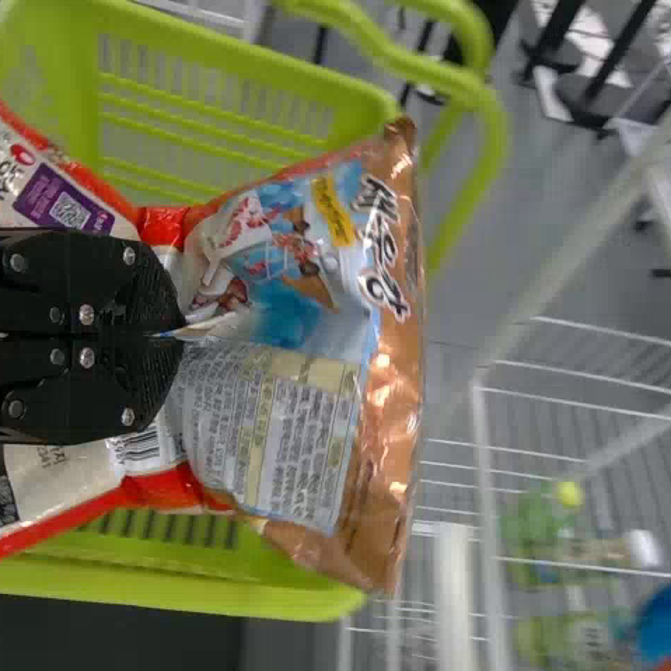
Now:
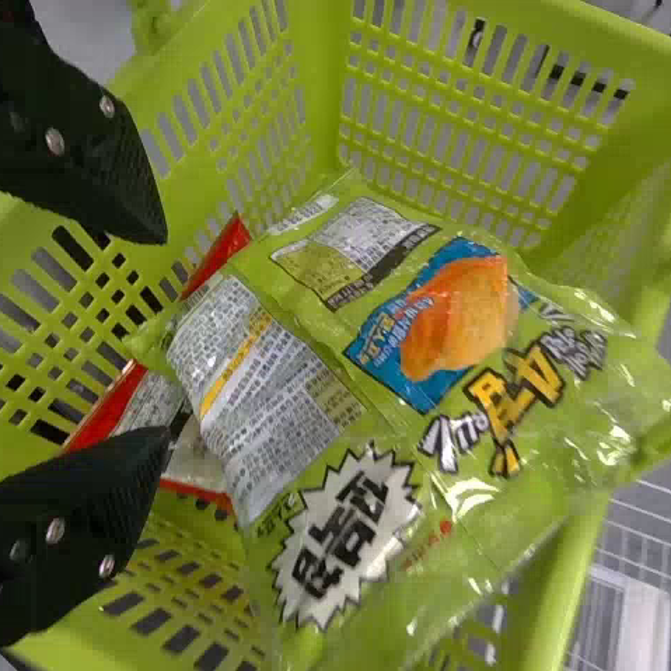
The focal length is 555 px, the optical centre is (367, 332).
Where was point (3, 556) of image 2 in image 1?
on the gripper
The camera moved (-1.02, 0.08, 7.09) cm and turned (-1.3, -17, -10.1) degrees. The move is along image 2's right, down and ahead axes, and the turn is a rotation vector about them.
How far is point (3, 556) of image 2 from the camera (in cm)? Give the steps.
Match in image 1: it moves with the camera, so can't triangulate
Depth ≈ 11.2 cm
